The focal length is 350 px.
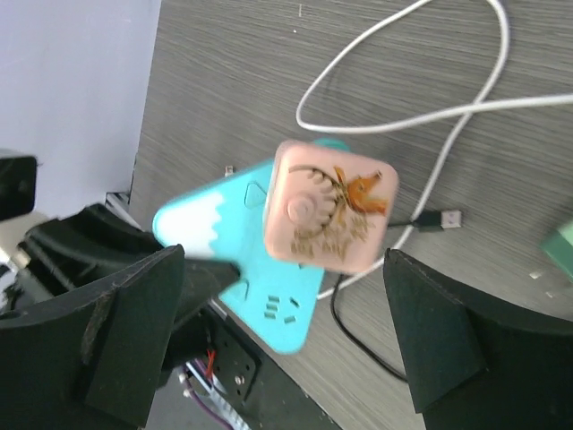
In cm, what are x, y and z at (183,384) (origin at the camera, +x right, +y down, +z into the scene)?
(-14.7, 23.9, 49.0)

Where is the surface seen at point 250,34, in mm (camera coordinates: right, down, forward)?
(-38, -183, 355)

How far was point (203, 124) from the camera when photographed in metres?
0.417

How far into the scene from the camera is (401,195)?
10.57 inches

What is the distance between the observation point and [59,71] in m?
0.470

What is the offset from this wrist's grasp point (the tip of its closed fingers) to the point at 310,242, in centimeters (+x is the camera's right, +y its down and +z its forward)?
(1.3, -0.5, 1.2)

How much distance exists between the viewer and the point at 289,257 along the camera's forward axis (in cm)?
16.4

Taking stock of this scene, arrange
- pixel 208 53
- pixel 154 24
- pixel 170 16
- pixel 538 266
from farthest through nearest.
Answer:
pixel 154 24 → pixel 170 16 → pixel 208 53 → pixel 538 266

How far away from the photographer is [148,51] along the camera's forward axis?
534 millimetres

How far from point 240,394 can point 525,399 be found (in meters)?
0.401

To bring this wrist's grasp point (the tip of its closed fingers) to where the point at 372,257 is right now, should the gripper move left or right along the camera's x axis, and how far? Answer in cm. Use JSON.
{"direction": "right", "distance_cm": 4.3}

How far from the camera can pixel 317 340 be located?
0.335 metres

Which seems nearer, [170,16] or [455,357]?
[455,357]

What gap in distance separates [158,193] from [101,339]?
1.447ft

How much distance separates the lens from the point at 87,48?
47.9 centimetres

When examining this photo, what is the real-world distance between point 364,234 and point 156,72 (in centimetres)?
42.9

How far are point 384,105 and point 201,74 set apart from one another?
9.39 inches

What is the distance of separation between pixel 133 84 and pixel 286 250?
1.644 feet

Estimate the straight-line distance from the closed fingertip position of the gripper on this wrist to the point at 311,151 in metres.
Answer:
0.047

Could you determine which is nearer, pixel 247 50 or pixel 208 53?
pixel 247 50

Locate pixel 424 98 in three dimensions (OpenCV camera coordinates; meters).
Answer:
(0.099, -0.083, 0.251)

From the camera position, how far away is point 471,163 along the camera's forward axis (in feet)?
0.770

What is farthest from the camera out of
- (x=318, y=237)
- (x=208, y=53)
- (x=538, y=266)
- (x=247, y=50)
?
(x=208, y=53)

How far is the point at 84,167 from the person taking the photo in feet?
1.828

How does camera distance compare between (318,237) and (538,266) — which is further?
(538,266)

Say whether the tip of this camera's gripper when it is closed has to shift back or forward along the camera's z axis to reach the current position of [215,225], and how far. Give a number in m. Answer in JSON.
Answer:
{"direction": "forward", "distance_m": 0.069}

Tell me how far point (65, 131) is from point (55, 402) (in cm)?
54.7
